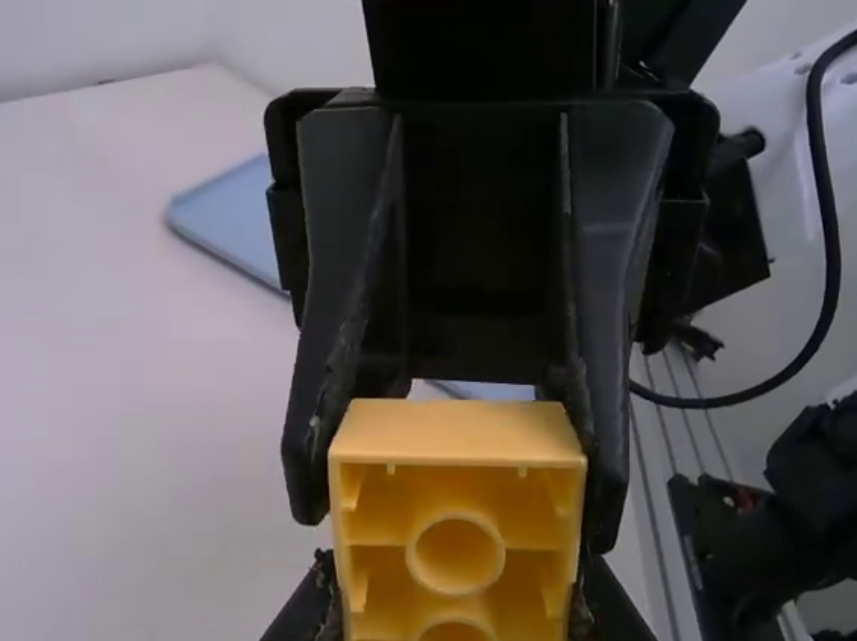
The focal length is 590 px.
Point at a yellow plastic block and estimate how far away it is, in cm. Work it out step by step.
Location: (457, 496)
Edge pixels: (337, 563), (575, 563)
Span in the image = 575 - 337 = 238 px
True span: about 2.9 cm
Distance from the camera = focal length * true span / span in the image = 590 * 2.9 / 238 = 7.2 cm
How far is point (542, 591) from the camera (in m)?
0.075
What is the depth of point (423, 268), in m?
0.139
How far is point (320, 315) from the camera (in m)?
0.085
